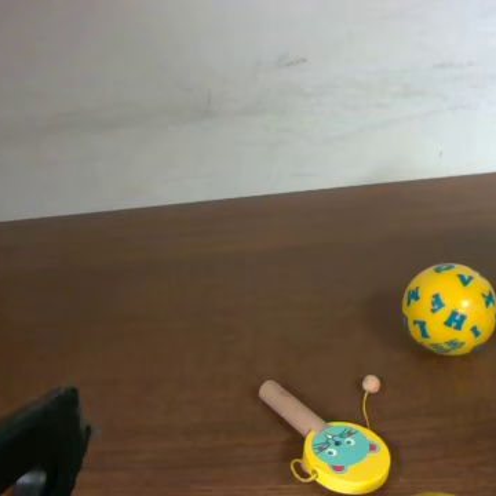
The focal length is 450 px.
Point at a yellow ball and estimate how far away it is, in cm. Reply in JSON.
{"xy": [448, 305], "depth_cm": 29.8}
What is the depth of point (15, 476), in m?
0.073
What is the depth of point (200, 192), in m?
0.620
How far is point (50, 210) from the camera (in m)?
0.637
